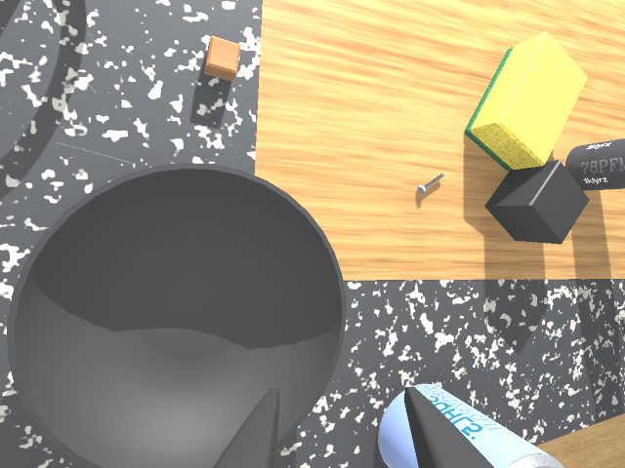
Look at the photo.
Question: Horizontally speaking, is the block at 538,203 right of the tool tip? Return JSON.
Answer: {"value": true}

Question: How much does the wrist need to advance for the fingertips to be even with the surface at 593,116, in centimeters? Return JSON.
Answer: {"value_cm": 29.6}

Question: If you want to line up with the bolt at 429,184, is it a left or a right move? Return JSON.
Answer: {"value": "right"}

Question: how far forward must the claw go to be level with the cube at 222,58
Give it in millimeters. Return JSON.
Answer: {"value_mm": 171}

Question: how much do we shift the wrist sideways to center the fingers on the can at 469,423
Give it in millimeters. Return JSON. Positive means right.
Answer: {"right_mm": 93}

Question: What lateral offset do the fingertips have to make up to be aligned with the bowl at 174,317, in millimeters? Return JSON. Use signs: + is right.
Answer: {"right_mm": -95}

